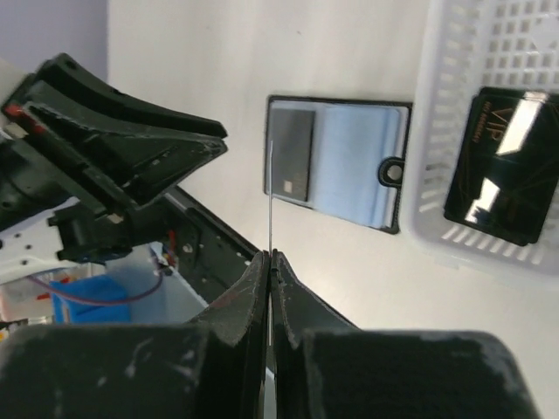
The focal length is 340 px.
What's the distance from my viewpoint to the spot at (350, 141)?
Answer:
about 0.285 m
Range to the spot at (485, 195)?
Answer:
about 0.223 m
What's the camera's distance to the spot at (38, 88)?
Answer:
about 0.195 m
Report the depth value at the spot at (238, 301).
Answer:
about 0.090 m
Depth reading at the spot at (542, 383)?
Answer:
about 0.227 m
What's the distance from my viewpoint to the spot at (105, 86)?
Answer:
about 0.238 m
Estimate the distance from the camera to the spot at (196, 105).
Answer:
about 0.443 m
What distance is there between the spot at (542, 383) and the spot at (238, 301)?
Answer:
about 0.249 m
